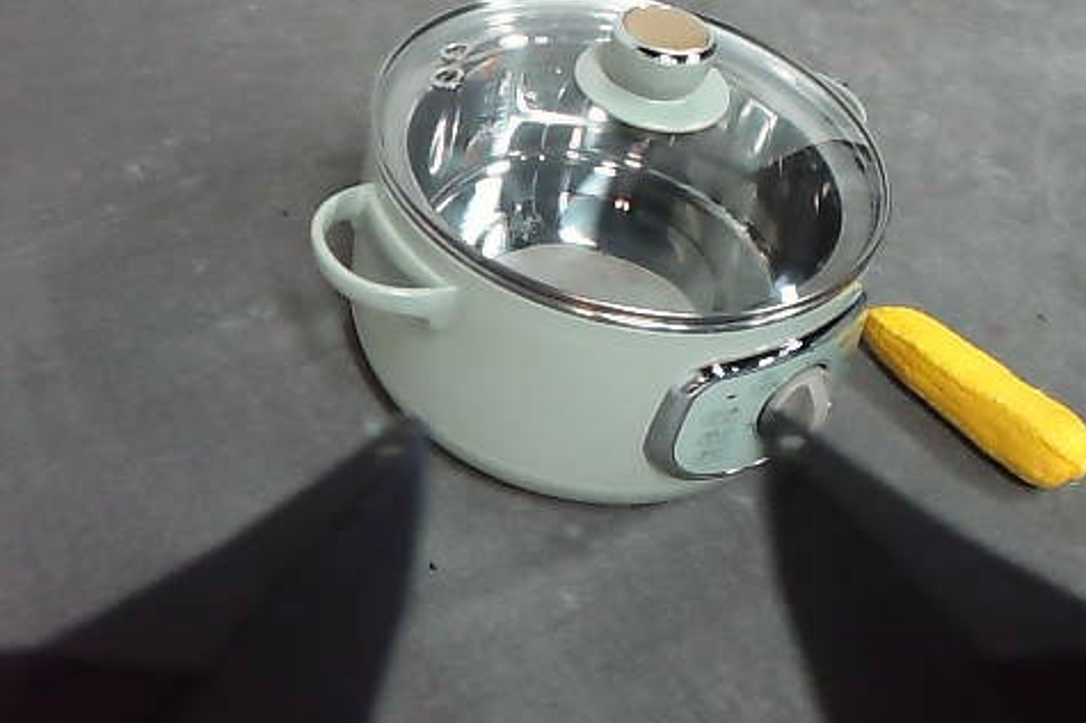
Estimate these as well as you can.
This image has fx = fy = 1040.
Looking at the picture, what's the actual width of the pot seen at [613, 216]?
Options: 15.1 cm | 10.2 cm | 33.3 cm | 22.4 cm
22.4 cm

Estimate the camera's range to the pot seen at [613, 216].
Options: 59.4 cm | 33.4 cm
59.4 cm

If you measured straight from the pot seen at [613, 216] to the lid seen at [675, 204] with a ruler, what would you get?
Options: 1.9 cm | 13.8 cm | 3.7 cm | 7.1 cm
3.7 cm

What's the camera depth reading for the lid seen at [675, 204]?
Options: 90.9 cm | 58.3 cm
58.3 cm

